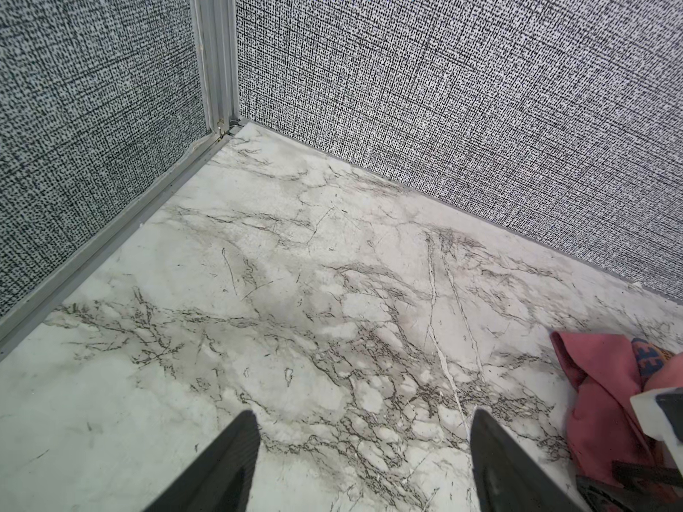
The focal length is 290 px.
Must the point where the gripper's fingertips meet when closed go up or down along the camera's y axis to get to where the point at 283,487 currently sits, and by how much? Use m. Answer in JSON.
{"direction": "down", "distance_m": 0.117}

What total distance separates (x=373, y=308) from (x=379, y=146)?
0.288 m

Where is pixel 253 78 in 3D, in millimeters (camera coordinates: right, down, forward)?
(-140, -269, 484)

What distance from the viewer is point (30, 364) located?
241 mm

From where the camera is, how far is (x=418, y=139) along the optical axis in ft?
1.564

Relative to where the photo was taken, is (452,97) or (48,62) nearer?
(48,62)

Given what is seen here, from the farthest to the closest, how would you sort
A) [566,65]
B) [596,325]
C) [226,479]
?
[596,325] → [566,65] → [226,479]

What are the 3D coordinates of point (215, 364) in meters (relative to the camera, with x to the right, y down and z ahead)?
(-0.113, 0.092, 0.267)

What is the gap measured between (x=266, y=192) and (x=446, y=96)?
0.976 ft

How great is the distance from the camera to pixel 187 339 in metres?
0.274

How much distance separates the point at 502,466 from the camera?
68mm

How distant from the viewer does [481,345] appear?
1.124ft

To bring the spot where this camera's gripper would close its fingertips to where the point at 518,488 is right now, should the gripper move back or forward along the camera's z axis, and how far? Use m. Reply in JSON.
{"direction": "back", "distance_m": 0.032}

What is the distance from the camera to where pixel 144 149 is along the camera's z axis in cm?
40.6

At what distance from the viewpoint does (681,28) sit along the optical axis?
308 mm

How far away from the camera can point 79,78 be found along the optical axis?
0.302m

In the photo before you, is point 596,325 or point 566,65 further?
point 596,325

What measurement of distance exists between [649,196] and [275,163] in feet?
1.977

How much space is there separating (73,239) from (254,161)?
22.6cm

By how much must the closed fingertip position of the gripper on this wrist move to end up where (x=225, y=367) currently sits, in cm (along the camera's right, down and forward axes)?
(-11.1, 4.2, 17.4)

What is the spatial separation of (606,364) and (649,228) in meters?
0.304

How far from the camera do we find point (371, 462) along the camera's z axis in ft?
0.809

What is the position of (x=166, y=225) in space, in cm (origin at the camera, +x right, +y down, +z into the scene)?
(-19.6, -3.2, 34.0)

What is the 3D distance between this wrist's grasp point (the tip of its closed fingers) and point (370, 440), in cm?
19.5

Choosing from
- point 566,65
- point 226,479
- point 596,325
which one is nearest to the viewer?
point 226,479

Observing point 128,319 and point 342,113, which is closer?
point 128,319

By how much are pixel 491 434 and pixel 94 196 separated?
1.456ft
